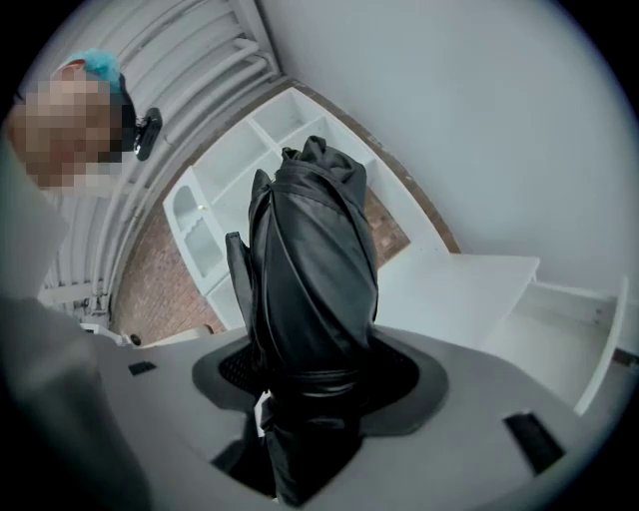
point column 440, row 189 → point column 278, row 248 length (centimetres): 96.2
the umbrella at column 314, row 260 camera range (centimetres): 7.9
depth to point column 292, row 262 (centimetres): 7.7
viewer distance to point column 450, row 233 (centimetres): 78.9
